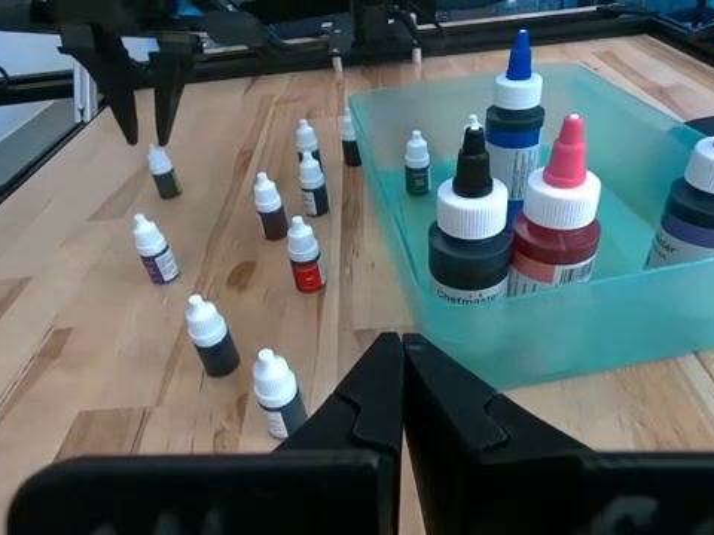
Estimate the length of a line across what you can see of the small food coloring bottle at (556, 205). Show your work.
Actual size ≈ 2.8 cm
Edge pixels: (523, 203), (597, 208)
Apparent size = sqrt((597 - 523)^2 + (208 - 203)^2) = 74 px
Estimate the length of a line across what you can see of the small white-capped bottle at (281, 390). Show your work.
Actual size ≈ 1.7 cm
Edge pixels: (258, 398), (298, 385)
Apparent size = sqrt((298 - 258)^2 + (398 - 385)^2) = 42 px
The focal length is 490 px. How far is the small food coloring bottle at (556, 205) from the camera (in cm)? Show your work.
Distance = focal length * actual size / apparent size = 490 * 2.8 / 74 = 18.5 cm
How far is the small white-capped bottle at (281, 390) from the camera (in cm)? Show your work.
Distance = focal length * actual size / apparent size = 490 * 1.7 / 42 = 19.8 cm
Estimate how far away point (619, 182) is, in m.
0.337
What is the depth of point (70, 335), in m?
0.290
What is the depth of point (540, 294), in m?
0.180
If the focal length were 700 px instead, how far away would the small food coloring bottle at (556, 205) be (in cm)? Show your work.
Distance = focal length * actual size / apparent size = 700 * 2.8 / 74 = 26.5 cm
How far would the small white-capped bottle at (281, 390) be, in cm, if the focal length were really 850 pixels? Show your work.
Distance = focal length * actual size / apparent size = 850 * 1.7 / 42 = 34.4 cm
